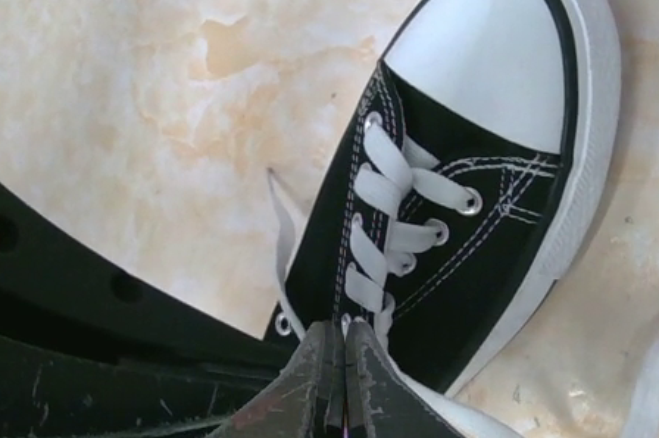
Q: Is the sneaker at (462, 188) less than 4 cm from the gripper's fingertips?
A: no
